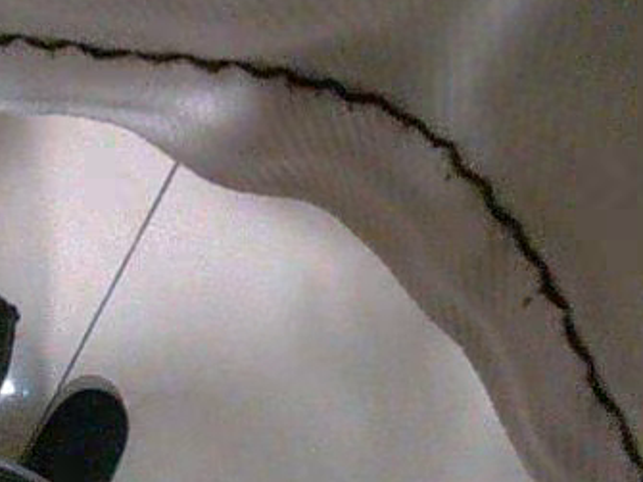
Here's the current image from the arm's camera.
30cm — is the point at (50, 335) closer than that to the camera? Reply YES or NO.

NO

